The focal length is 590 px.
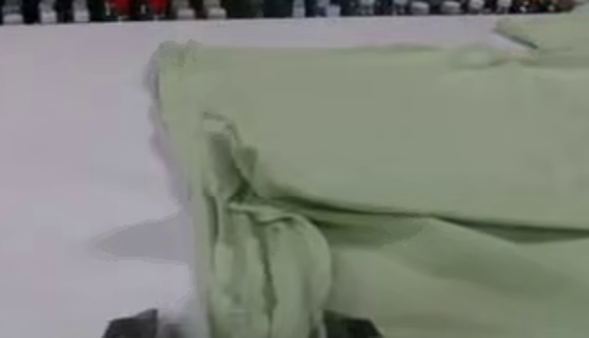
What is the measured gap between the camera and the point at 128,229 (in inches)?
11.15

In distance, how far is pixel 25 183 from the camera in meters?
0.304

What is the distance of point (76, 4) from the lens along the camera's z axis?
1221 millimetres

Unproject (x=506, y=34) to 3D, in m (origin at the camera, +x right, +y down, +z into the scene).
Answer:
(0.196, -0.126, 0.591)

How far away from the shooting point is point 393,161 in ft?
1.186

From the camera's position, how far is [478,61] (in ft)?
1.649

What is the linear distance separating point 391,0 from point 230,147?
1.184 meters

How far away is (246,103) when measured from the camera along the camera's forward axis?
0.399 meters

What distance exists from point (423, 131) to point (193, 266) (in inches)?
7.80

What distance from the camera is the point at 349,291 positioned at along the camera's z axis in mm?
256

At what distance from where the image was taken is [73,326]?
22.7cm

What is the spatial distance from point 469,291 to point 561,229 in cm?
8.4

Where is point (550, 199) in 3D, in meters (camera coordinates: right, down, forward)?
(0.139, 0.017, 0.345)

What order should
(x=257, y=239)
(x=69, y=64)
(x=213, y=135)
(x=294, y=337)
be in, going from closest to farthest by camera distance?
1. (x=294, y=337)
2. (x=257, y=239)
3. (x=213, y=135)
4. (x=69, y=64)

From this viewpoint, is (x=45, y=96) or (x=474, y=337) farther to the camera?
(x=45, y=96)

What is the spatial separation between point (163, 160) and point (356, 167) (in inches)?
4.44

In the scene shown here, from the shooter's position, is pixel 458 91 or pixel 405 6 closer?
pixel 458 91

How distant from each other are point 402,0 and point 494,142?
3.467ft

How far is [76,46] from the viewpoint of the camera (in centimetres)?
46.8

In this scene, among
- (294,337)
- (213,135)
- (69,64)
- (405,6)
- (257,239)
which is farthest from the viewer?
(405,6)

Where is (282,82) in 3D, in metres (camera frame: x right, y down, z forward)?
(-0.011, -0.063, 0.431)

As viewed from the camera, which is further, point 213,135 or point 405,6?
point 405,6

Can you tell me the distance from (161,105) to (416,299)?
21.4 centimetres
